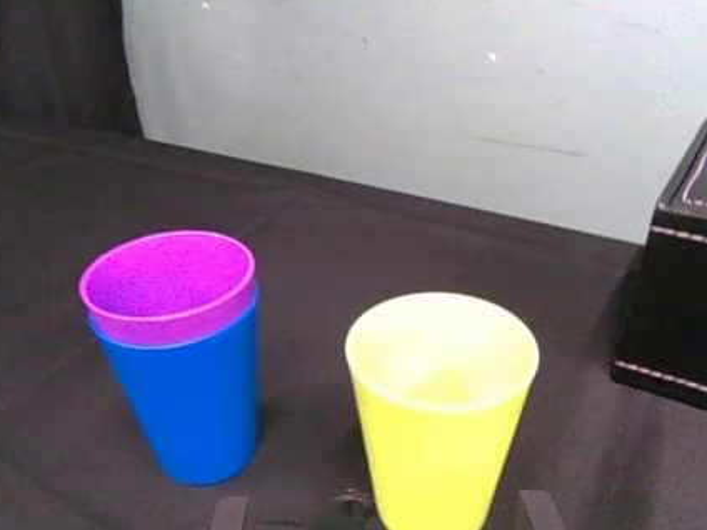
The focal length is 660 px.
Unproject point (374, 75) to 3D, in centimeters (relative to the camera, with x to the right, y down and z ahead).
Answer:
(2.4, -22.1, 78.8)

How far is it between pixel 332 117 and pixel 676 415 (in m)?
0.626

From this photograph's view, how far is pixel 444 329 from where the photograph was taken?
9.74 inches

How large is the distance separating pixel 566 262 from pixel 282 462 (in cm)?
23.4

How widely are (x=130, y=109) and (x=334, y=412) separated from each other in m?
0.688

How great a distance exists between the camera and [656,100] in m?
0.634

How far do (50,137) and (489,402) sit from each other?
1.986 feet

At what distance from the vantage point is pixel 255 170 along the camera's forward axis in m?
0.567

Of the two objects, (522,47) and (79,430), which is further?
(522,47)

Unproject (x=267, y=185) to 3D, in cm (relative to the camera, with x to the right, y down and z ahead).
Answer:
(-7.0, -6.4, 53.8)

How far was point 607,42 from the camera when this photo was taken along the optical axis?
63.6 centimetres

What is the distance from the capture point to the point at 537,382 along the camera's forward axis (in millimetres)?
325

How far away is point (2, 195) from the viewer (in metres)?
0.542

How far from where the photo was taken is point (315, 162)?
2.938 feet

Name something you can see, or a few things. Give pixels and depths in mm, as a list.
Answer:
- yellow-green cup [439,415]: 194 mm

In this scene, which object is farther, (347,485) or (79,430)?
(79,430)

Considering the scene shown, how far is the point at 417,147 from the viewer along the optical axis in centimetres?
79.8

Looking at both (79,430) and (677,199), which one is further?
(79,430)
